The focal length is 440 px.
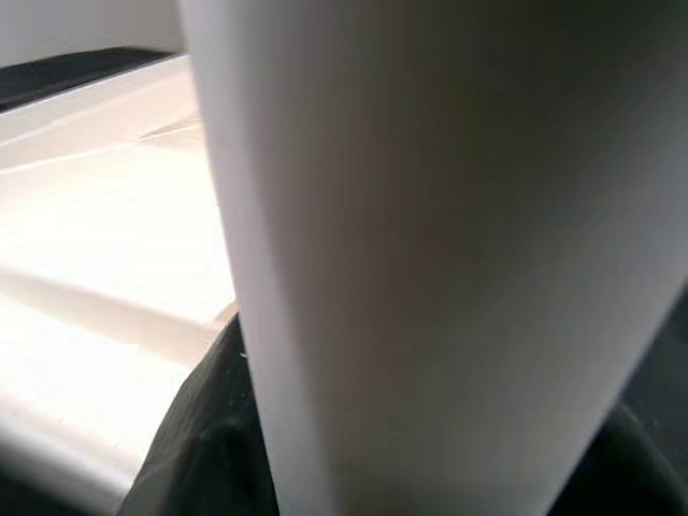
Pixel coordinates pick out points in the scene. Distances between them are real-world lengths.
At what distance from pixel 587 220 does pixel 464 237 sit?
1.4 centimetres

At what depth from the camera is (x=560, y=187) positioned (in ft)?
0.153

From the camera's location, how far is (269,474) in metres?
0.063

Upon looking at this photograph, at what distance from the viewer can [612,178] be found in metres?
0.047

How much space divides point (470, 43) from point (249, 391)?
52 millimetres

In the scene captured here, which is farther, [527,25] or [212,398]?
[212,398]

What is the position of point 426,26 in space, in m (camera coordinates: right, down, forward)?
(0.007, -0.021, 0.040)

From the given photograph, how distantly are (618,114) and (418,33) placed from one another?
2.2cm

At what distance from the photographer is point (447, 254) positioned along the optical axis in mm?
49

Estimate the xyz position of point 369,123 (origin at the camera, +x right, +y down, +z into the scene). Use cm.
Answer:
(0.3, -1.4, 4.6)

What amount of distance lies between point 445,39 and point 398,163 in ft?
0.042

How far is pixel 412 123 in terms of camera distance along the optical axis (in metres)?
0.045

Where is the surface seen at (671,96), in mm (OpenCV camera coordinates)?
(32, -16, 43)

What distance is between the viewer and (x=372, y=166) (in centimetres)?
4.8

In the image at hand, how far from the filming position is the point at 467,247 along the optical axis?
49mm

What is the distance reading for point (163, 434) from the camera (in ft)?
0.203

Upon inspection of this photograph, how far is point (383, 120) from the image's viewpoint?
0.046m

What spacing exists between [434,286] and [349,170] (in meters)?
0.017

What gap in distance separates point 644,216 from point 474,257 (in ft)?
0.069
